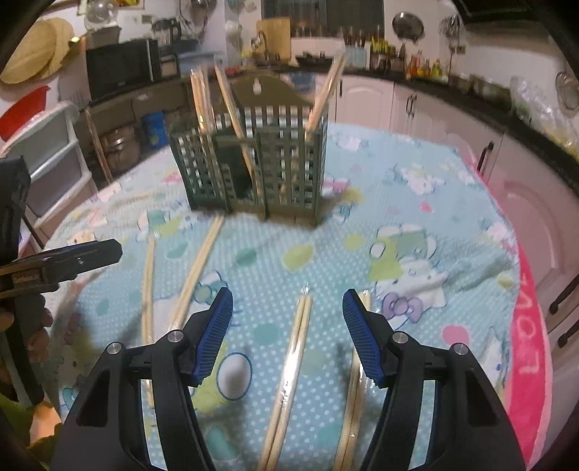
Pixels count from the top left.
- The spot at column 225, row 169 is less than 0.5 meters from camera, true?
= Yes
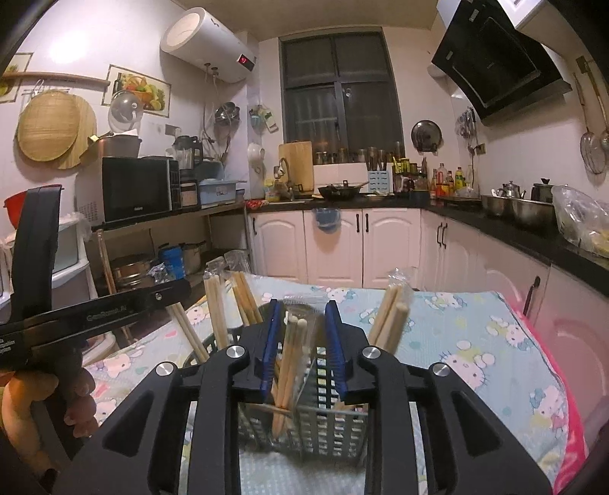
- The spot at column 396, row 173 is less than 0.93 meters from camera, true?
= No
